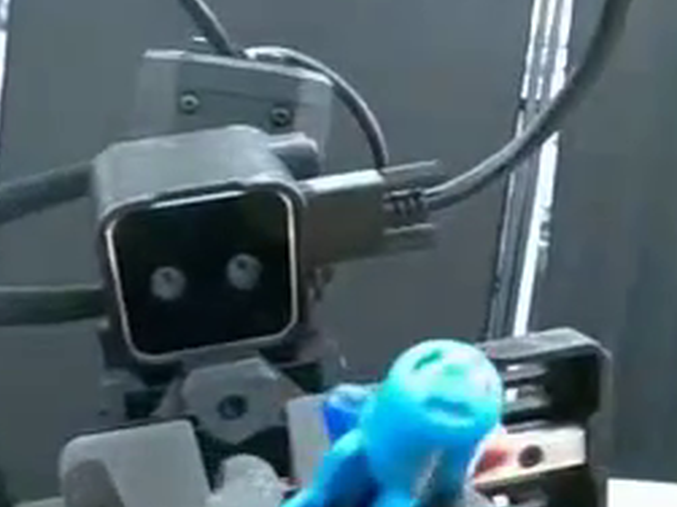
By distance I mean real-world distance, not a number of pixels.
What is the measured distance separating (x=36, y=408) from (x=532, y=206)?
0.78 metres

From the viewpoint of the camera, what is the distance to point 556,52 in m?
1.38

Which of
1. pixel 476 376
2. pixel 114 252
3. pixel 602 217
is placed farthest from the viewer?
pixel 602 217

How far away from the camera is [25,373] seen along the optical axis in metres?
1.21

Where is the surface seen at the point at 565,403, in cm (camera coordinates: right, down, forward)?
(5.5, 3.7, 21.8)

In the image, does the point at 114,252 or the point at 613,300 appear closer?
the point at 114,252

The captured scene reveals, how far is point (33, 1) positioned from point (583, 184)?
2.718 ft

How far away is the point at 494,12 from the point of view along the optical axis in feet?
4.49

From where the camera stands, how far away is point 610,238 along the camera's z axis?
1354 mm

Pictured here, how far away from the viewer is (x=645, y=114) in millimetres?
1357

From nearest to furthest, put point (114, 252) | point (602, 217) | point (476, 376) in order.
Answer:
point (476, 376) → point (114, 252) → point (602, 217)

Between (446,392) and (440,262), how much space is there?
123.9 cm

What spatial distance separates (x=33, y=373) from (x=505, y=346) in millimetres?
1108

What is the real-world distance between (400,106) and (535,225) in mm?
263

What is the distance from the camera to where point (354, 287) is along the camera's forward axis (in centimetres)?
127.5

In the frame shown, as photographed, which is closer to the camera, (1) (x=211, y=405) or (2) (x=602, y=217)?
(1) (x=211, y=405)

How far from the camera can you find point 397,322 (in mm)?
1292

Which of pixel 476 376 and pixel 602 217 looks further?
pixel 602 217

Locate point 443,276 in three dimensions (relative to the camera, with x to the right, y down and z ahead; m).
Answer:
(0.149, 0.036, 1.307)

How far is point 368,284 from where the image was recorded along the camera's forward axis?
4.199 feet

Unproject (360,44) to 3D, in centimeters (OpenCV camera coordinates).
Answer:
(2.6, -30.1, 131.9)

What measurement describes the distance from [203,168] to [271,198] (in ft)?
0.07

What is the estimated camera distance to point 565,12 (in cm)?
135.8
